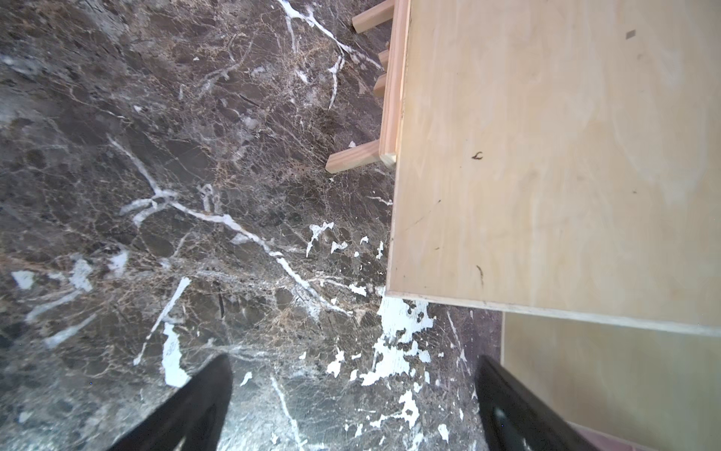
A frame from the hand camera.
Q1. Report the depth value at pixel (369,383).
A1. 257 mm.

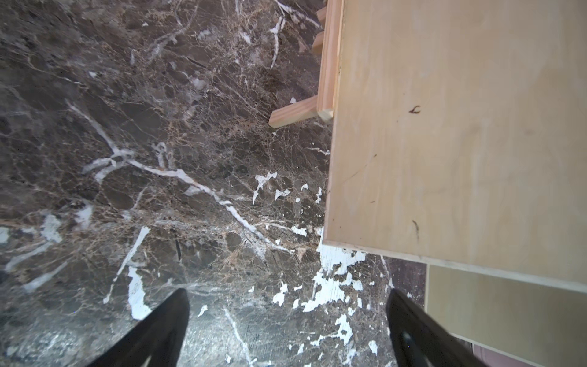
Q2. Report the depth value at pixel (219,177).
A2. 202 mm.

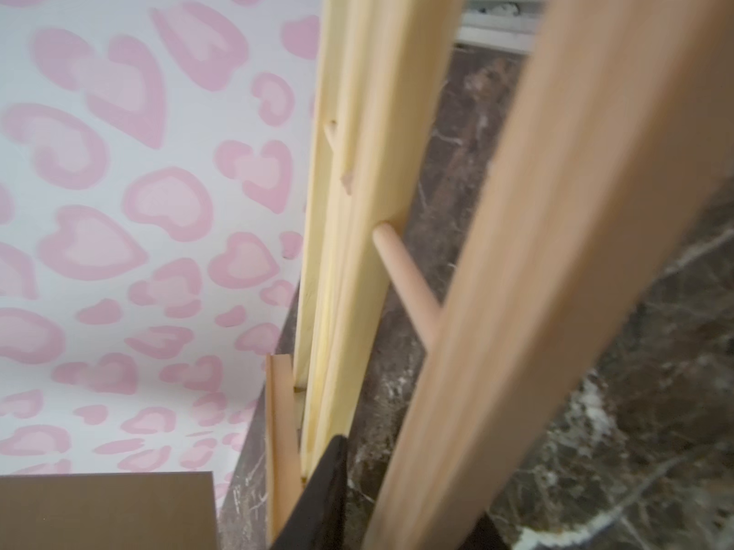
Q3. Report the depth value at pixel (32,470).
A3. 412 mm.

